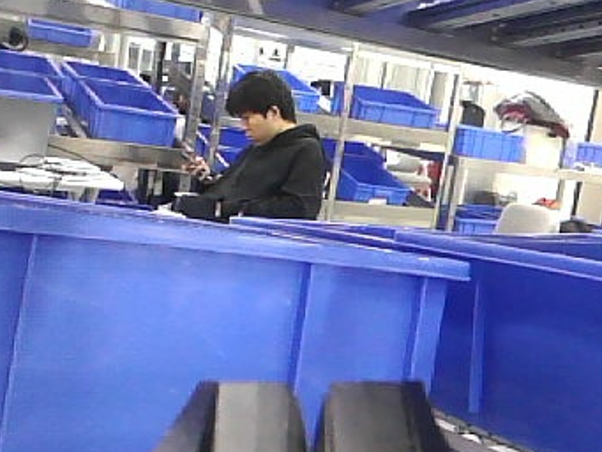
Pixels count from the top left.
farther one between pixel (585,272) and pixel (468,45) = pixel (468,45)
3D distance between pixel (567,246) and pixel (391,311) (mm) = 420
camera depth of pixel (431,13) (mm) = 1336
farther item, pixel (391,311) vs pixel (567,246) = pixel (567,246)
